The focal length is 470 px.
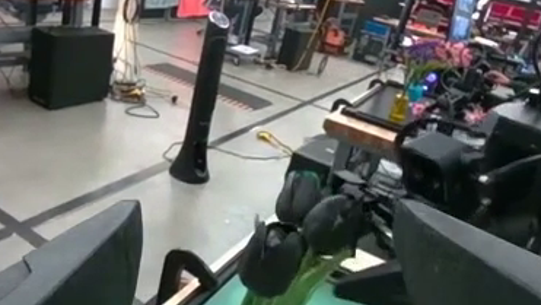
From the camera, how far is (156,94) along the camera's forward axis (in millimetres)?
4294

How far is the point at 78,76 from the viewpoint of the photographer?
137.76 inches

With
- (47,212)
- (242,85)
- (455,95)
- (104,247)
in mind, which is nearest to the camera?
(104,247)

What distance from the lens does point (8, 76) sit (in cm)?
370.4

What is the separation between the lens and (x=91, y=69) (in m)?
3.563

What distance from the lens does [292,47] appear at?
19.637 feet

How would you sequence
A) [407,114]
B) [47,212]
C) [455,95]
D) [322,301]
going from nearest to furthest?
[322,301]
[455,95]
[407,114]
[47,212]

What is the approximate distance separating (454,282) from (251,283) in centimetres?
20.2

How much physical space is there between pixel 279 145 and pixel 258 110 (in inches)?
30.87

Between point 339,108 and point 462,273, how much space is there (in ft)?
6.156

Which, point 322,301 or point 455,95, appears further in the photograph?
point 455,95

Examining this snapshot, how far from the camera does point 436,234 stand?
91 millimetres

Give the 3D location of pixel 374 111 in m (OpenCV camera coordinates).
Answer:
(0.427, -0.172, 2.013)

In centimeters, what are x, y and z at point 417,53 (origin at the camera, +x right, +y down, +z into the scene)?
(62.1, -42.3, 205.4)

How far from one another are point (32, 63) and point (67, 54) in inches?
12.65

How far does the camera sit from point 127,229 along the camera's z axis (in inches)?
3.53

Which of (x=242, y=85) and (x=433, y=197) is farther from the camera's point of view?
(x=242, y=85)

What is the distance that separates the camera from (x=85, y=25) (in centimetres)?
396.7

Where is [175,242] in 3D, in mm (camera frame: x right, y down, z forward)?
(-474, 448, 2324)

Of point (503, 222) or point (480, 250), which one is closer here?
point (480, 250)

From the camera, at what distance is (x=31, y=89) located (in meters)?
3.510

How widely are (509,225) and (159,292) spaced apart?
547mm
